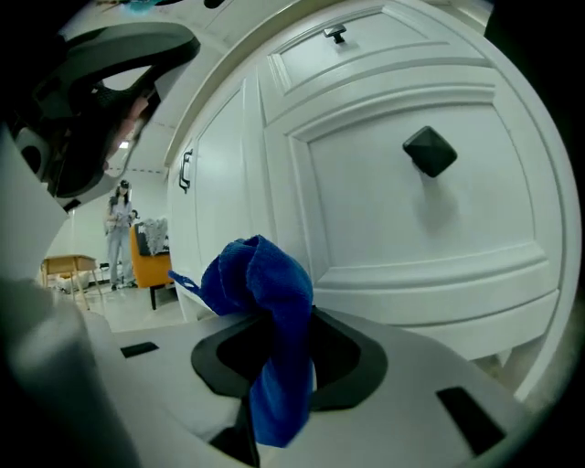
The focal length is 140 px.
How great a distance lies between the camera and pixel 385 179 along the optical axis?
91 millimetres

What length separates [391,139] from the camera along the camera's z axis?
0.272ft

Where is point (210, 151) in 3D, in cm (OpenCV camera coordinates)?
(-17.7, -18.6, 24.2)

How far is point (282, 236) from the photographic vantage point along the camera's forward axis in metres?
0.141

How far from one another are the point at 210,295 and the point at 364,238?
5.25 inches

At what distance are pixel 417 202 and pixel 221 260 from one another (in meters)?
0.149

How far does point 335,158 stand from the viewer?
0.363 ft

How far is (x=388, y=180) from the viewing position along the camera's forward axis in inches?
3.54

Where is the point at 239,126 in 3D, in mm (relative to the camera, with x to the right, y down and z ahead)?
(-90, -185, 183)

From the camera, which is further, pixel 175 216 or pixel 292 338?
pixel 175 216

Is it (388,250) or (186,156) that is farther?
(186,156)

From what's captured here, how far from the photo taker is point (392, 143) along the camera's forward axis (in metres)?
0.083

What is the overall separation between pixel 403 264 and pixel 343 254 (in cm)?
4.9

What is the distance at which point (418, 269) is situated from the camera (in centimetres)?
7.9

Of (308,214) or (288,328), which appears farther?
(308,214)

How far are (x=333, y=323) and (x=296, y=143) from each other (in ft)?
0.521

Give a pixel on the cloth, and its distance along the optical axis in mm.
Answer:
(266,283), 85 mm

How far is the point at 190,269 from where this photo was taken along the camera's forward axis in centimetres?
33.9
